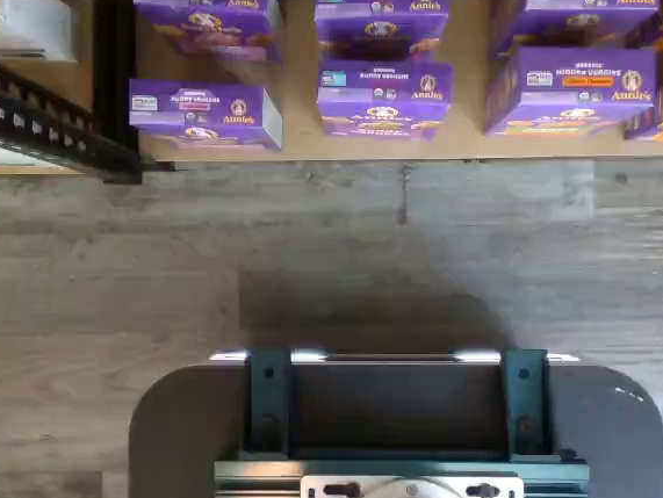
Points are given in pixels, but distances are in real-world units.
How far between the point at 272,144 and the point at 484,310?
1.266ft

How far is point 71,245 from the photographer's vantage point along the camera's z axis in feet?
3.393

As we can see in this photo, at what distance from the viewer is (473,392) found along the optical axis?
2.178ft

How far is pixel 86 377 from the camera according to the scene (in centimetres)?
103.0

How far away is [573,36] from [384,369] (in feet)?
1.507

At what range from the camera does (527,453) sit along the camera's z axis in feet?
2.068

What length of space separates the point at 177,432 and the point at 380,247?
433mm

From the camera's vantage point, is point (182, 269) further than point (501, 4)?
Yes

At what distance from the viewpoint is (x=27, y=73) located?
93.7cm

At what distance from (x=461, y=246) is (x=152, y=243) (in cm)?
44.8

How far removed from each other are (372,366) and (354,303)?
13.27 inches

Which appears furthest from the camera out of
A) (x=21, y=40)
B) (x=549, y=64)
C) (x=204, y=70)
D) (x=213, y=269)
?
(x=213, y=269)

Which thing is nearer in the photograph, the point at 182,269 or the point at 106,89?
the point at 106,89

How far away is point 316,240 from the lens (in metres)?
1.012

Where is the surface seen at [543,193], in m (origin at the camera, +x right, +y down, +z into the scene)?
(0.303, -0.079, 0.995)

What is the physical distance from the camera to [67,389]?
1031mm

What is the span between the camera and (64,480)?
102.9cm

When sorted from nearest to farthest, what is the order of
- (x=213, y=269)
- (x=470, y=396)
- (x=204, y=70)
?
(x=470, y=396), (x=204, y=70), (x=213, y=269)

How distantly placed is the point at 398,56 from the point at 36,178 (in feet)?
1.832

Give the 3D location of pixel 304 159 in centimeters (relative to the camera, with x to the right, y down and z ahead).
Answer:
(-3.6, -12.0, 94.5)

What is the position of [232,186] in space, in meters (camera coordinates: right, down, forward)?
(-0.143, -0.091, 1.019)

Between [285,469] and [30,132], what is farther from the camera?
[30,132]

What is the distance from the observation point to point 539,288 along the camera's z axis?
99.5cm
